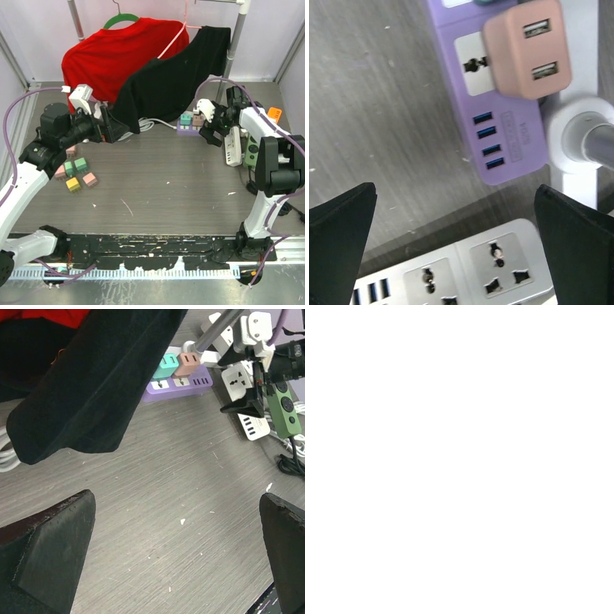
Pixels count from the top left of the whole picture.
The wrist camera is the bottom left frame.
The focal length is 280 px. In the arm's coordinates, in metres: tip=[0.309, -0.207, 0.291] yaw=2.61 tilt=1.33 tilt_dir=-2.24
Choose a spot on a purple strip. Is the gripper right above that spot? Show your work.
Purple strip: pixel (179, 380)
Going straight down, the gripper lands at: (79, 548)
Gap right in the picture ≈ 0.125 m
Gap up in the picture ≈ 0.301 m
Picture right, in the arm's axes = (cos(yaw), sin(yaw)) = (cos(2.61), sin(2.61)) = (-0.862, 0.507)
Picture up, in the arm's axes = (-sin(yaw), cos(yaw)) = (-0.507, -0.862)
Move = gap right × picture right + gap up × picture up = 0.125 × (-0.862, 0.507) + 0.301 × (-0.507, -0.862) = (-0.260, -0.196) m
Target = tip + move = (0.309, -0.207) + (-0.260, -0.196) = (0.049, -0.403) m
Length of the move = √((-0.260)² + (-0.196)²) = 0.326 m
Lined up (within 0.02 m)? 0.326 ≥ 0.02, so no
